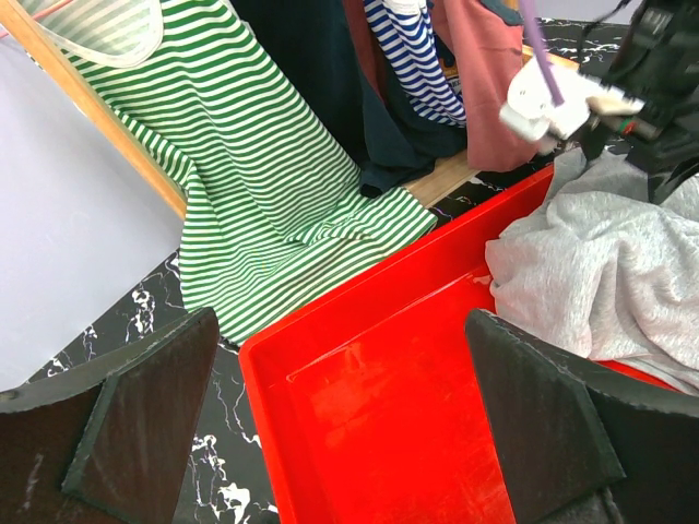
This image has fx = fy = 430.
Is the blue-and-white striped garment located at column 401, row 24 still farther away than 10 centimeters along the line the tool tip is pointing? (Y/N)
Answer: Y
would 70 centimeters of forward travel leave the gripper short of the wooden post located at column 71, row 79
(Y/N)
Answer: N
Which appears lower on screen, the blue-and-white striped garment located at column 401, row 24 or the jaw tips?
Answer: the jaw tips
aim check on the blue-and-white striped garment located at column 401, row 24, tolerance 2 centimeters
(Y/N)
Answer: N
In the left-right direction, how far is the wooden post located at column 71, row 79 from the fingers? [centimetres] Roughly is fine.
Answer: left 27
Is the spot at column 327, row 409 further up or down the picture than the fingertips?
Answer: down
